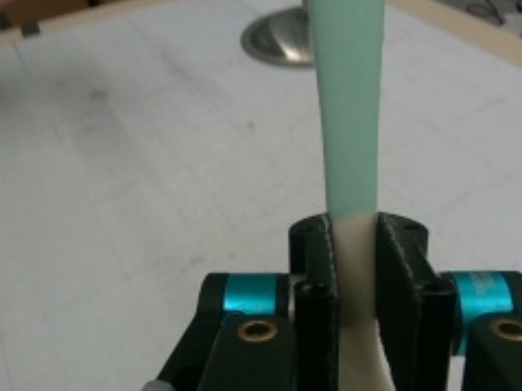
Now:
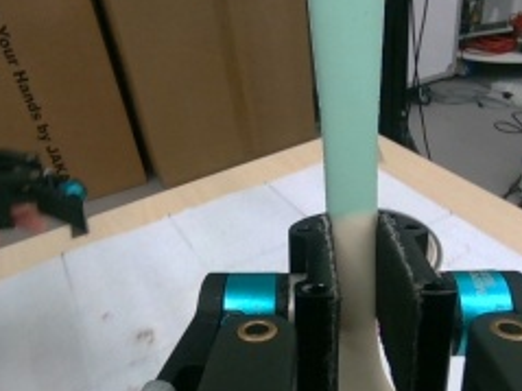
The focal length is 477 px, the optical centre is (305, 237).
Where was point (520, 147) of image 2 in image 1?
[490, 22]
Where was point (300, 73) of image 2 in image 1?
out of view
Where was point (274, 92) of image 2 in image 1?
out of view
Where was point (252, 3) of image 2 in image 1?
out of view
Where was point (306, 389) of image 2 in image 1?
on the gripper
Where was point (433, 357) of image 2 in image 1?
on the gripper
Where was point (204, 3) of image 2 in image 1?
out of view
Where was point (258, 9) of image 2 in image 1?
out of view
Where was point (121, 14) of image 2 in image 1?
out of view
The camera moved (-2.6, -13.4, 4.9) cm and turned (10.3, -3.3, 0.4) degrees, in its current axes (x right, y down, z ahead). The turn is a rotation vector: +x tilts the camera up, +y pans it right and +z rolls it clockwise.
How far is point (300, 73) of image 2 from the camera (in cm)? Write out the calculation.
In image 1: out of view, so can't triangulate
Estimated depth: about 195.6 cm
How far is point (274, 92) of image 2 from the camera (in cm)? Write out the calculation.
In image 1: out of view, so can't triangulate
Estimated depth: about 193.8 cm
